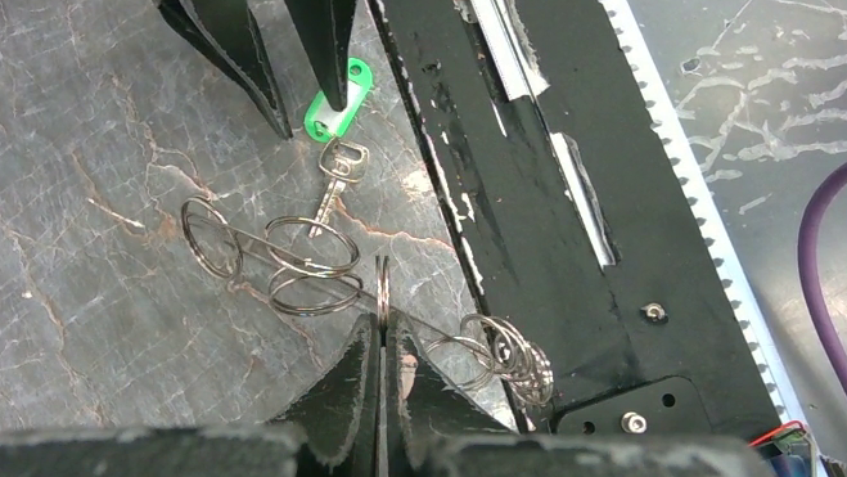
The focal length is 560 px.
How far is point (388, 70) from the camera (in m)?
0.293
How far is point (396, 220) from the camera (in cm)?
28.1
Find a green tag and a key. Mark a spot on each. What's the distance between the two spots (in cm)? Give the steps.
Green tag: at (328, 124), depth ≈ 28.4 cm
Key: at (343, 160), depth ≈ 28.5 cm
Difference in the image plane ≈ 2.0 cm
Depth difference = 28.5 - 28.4 = 0.1 cm
Straight-line distance = sqrt(difference in the image plane^2 + depth difference^2) = sqrt(2.0^2 + 0.1^2) = 2.0 cm
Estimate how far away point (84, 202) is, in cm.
28.4
